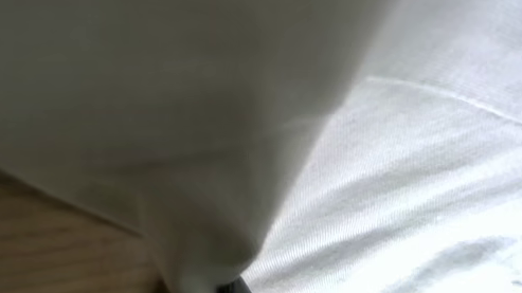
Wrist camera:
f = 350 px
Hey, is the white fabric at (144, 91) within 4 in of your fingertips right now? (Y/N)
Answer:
Y
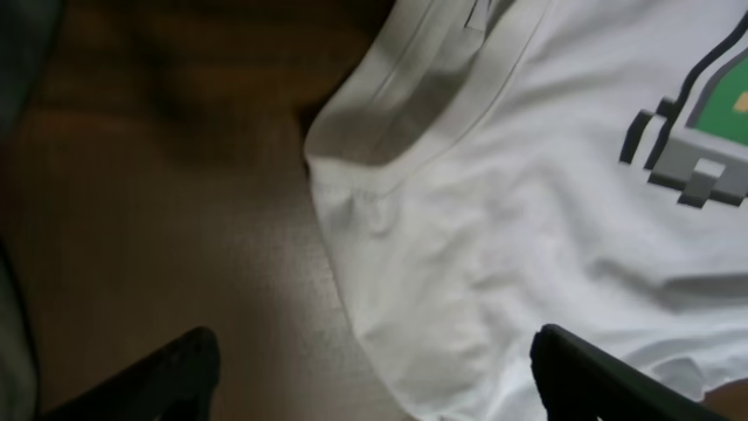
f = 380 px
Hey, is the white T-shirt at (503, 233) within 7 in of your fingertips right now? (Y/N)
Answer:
Y
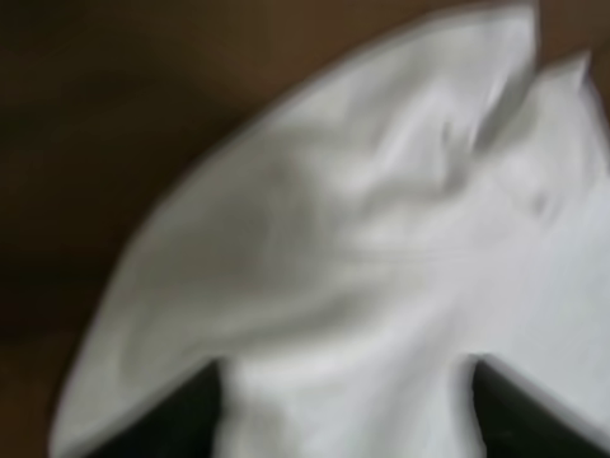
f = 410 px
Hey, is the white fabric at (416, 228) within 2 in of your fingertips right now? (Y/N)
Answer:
N
